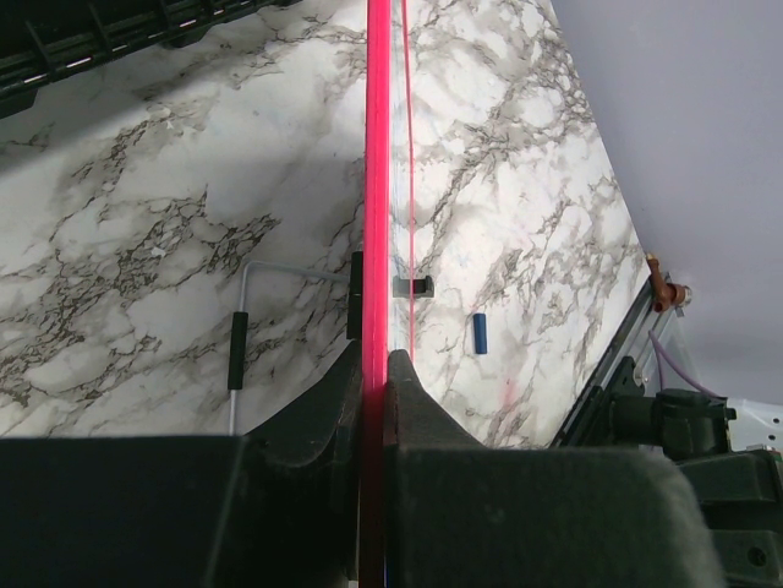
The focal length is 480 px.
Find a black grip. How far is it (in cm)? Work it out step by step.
Location: (240, 317)
Edges: (234, 389), (240, 312)
Size in the image = sqrt((240 - 234)^2 + (389 - 312)^2) = 77 px
Real size ≈ 5.3 cm
Depth = focal length * real size / size in the image = 480 * 5.3 / 77 = 33.0 cm
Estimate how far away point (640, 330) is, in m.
0.745
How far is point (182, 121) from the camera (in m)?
0.323
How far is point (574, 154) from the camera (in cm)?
66.4
